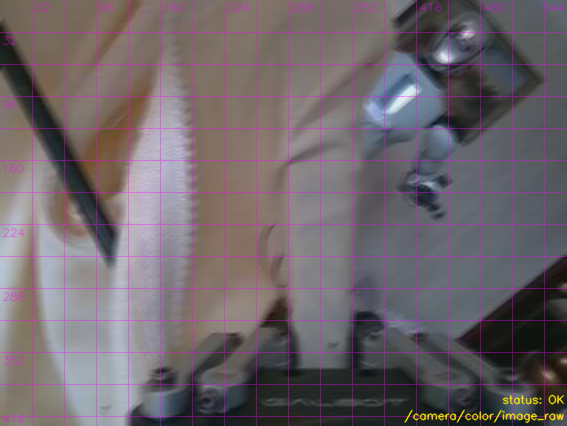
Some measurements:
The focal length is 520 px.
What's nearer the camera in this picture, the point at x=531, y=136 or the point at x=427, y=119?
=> The point at x=427, y=119
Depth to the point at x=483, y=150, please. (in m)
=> 3.25 m
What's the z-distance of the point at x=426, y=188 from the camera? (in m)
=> 1.61 m
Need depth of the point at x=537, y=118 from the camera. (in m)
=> 3.18 m
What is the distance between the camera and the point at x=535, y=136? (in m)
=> 3.20 m
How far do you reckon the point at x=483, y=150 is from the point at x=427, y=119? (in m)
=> 1.72 m
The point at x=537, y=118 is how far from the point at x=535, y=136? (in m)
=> 0.12 m
